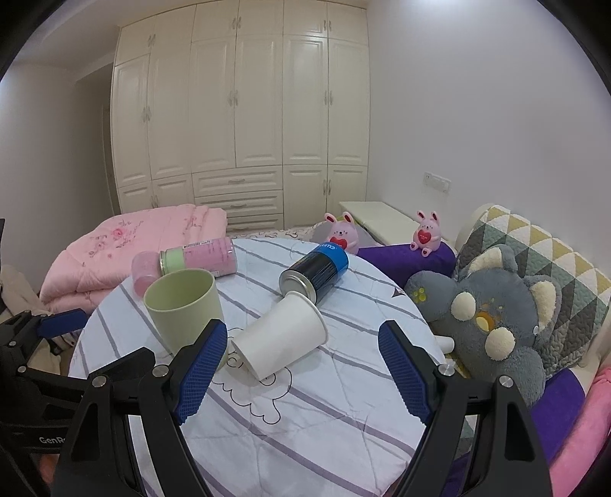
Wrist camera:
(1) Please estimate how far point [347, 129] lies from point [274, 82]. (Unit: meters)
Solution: 0.76 m
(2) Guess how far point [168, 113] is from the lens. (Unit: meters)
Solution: 1.45 m
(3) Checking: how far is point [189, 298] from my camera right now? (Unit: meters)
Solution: 0.25 m
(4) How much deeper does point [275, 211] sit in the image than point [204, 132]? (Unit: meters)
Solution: 0.45 m
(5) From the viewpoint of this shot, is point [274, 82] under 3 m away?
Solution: Yes
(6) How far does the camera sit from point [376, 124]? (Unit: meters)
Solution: 1.70 m
